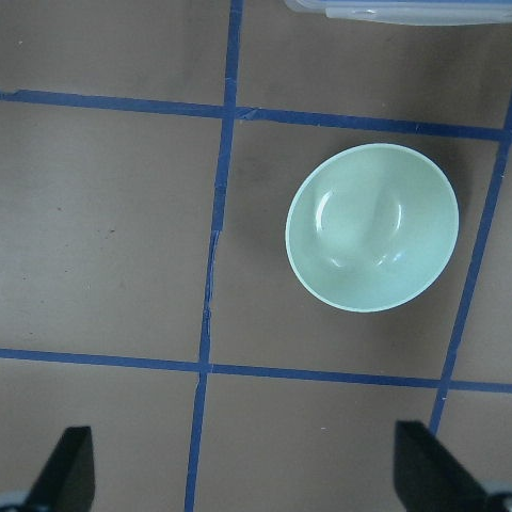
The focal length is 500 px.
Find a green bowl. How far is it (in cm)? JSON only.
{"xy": [370, 234], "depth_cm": 44.1}
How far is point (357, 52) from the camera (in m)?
0.403
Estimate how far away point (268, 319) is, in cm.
47.1
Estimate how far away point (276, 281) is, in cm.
46.0
